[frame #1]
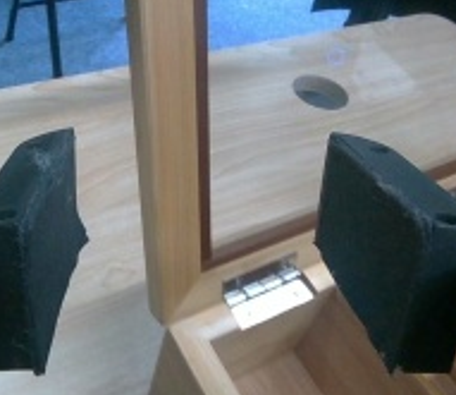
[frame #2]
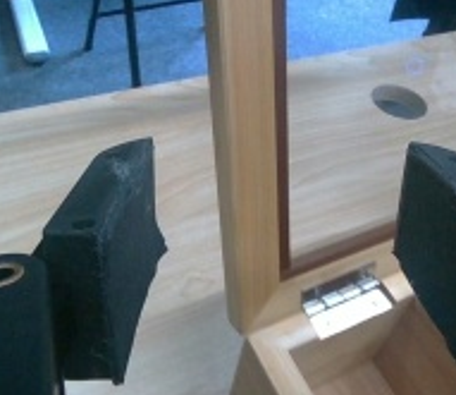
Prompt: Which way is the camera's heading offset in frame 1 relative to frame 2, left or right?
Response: Right

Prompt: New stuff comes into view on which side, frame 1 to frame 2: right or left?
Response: Left

